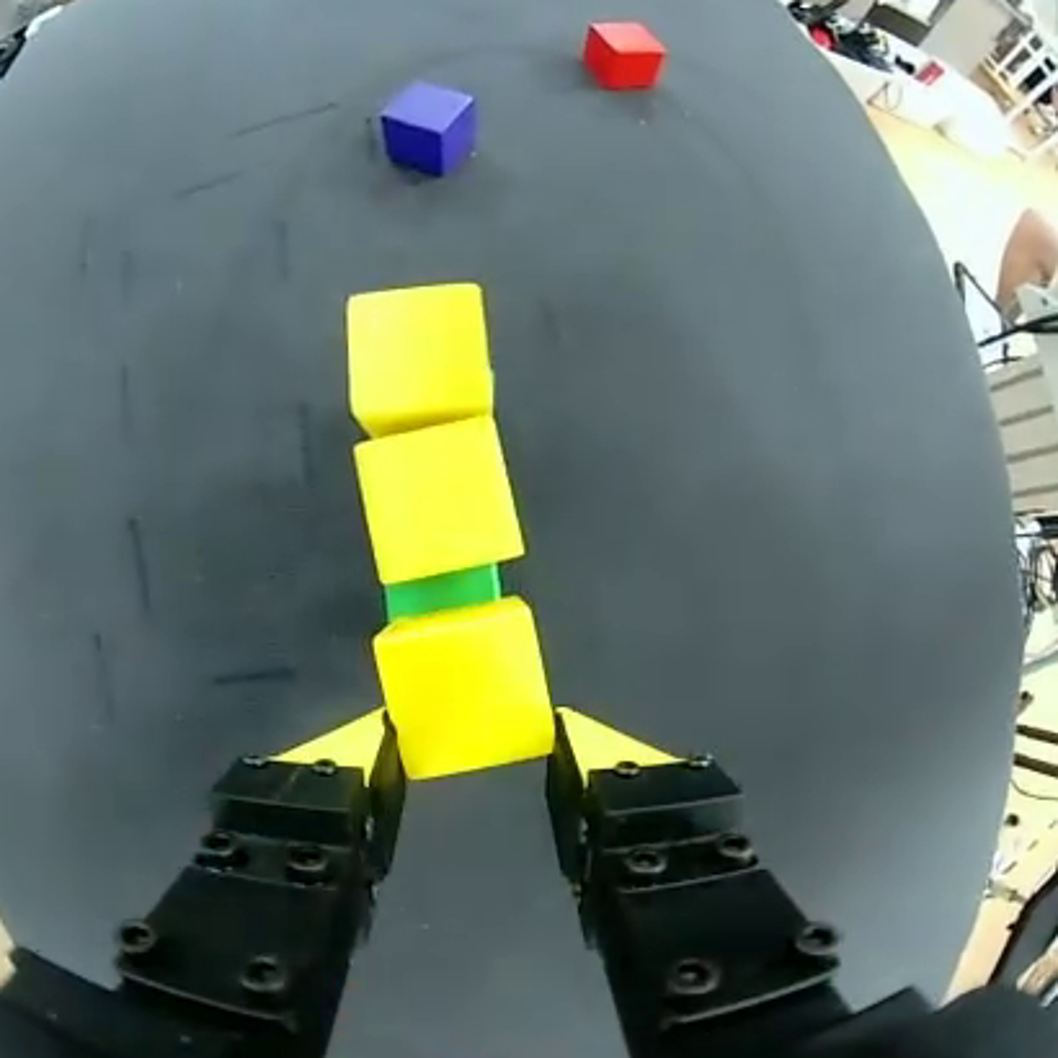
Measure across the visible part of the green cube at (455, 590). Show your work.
Actual size ≈ 2.5 cm
Endpoints: (385, 605), (498, 581)
Size in the image = √((498 − 385)² + (605 − 581)²) = 116 px
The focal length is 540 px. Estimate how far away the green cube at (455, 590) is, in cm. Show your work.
Depth = focal length × actual size / size in the image = 540 × 2.5 / 116 = 11.6 cm
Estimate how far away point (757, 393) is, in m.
0.21
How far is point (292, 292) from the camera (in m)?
0.21
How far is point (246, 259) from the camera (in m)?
0.21
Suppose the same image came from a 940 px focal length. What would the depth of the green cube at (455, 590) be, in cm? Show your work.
Depth = focal length × actual size / size in the image = 940 × 2.5 / 116 = 20.3 cm
